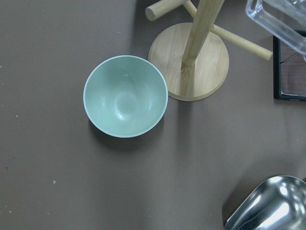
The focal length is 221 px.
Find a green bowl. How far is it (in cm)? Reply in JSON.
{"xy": [125, 96], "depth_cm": 39.6}
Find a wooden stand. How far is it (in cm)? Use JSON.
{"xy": [191, 63], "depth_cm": 38.5}
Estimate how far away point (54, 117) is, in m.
0.400
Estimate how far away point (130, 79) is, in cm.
39.1
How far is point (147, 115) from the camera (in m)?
0.381
